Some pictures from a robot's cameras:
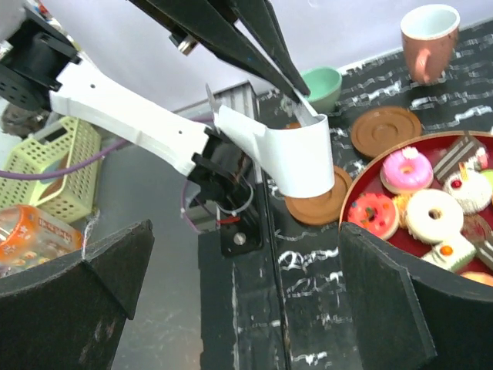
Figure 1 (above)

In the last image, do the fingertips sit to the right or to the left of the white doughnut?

left

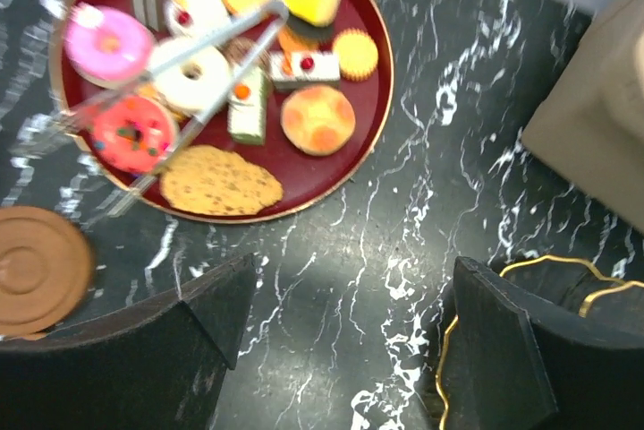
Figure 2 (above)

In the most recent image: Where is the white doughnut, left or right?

left

